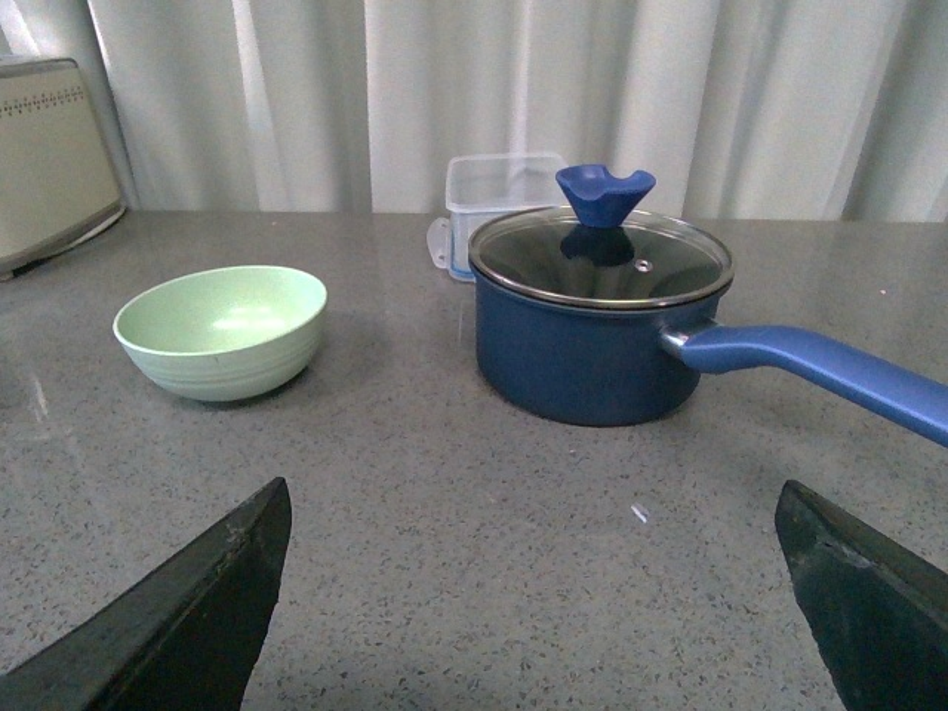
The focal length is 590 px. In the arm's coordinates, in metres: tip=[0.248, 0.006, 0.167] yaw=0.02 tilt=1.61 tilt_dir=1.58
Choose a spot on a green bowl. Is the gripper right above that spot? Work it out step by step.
Green bowl: at (218, 334)
Spot straight below the gripper: below the image
Gap right in the image ~ -0.197 m
Gap up in the image ~ 0.311 m
Image right, in the arm's axes = (cos(yaw), sin(yaw)) = (cos(0.02), sin(0.02)) = (1.000, 0.020)
Image up, in the arm's axes = (-sin(yaw), cos(yaw)) = (-0.020, 1.000)
Move = gap right * image right + gap up * image up = -0.197 * (1.000, 0.020) + 0.311 * (-0.020, 1.000) = (-0.203, 0.307) m
Goal = tip + move = (0.248, 0.006) + (-0.203, 0.307) = (0.045, 0.313) m
Length of the move = sqrt((-0.203)**2 + 0.307**2) = 0.368 m
Lined up (within 0.02 m)? 0.368 >= 0.02, so no
